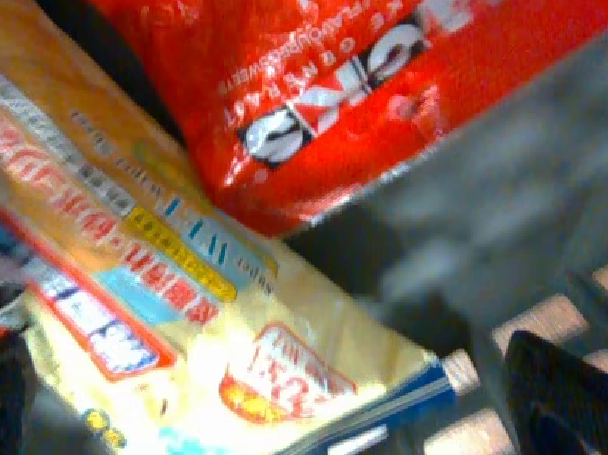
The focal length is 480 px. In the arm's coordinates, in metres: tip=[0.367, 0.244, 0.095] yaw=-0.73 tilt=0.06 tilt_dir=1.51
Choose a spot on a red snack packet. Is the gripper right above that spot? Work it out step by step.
Red snack packet: pixel (331, 40)
Going straight down, the gripper lands at: (275, 233)
Offset right in the picture ≈ 0.013 m
Offset up in the picture ≈ 0.057 m
Picture right, in the arm's axes = (cos(yaw), sin(yaw)) = (cos(-0.73), sin(-0.73)) = (0.745, -0.667)
Picture up, in the arm's axes = (-sin(yaw), cos(yaw)) = (0.667, 0.745)
Move = offset right * picture right + offset up * picture up = 0.013 * (0.745, -0.667) + 0.057 * (0.667, 0.745) = (0.048, 0.034) m
Goal = tip + move = (0.367, 0.244) + (0.048, 0.034) = (0.415, 0.278) m
Length of the move = sqrt(0.048^2 + 0.034^2) = 0.059 m
Lined up (within 0.02 m)? 0.059 >= 0.02, so no
